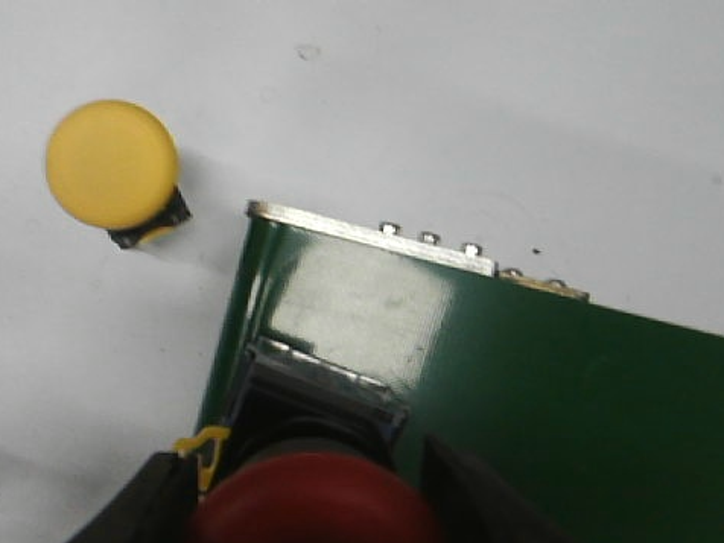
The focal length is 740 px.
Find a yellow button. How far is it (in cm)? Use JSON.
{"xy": [111, 155], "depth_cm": 21.8}
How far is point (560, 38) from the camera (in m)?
0.307
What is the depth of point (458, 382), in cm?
23.8
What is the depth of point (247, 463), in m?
0.125
